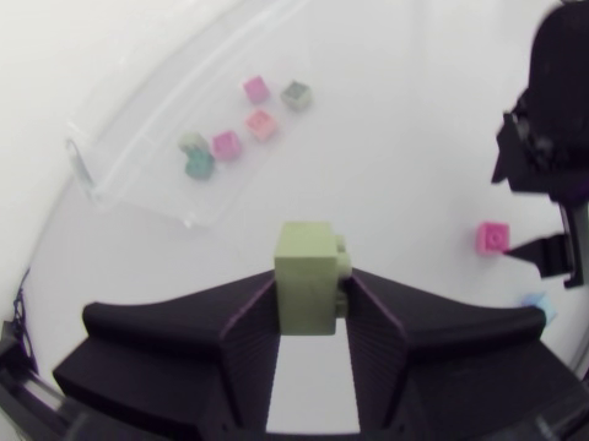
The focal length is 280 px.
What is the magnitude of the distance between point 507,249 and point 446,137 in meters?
0.153

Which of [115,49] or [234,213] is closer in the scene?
[234,213]

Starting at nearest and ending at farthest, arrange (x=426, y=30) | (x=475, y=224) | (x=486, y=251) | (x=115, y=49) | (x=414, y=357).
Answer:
(x=414, y=357) → (x=486, y=251) → (x=475, y=224) → (x=426, y=30) → (x=115, y=49)

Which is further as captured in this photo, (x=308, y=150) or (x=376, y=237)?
(x=308, y=150)

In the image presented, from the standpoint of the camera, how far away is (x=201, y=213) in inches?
12.26

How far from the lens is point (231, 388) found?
1.84 inches

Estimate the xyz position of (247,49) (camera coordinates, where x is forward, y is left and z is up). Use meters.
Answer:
(0.193, 0.041, 0.137)

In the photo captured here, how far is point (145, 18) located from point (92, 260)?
0.486m

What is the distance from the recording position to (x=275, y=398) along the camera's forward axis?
10.14 inches

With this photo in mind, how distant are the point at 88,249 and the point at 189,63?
414 mm

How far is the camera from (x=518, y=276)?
22.2 centimetres

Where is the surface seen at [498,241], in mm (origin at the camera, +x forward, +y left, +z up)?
(222, -201, -25)

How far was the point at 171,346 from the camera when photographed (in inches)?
1.59

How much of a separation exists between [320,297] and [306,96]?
30.7cm

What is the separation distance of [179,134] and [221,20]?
50.8 centimetres

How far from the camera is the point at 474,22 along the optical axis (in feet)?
1.086

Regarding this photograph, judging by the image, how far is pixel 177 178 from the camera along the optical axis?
242 millimetres

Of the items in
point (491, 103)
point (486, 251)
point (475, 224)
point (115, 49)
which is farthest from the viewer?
point (115, 49)

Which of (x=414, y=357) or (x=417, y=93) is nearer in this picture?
(x=414, y=357)

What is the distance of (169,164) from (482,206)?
0.319 m

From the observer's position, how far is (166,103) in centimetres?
17.4

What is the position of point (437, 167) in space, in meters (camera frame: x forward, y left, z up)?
(0.283, -0.162, 0.059)

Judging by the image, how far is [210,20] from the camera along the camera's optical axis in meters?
0.516
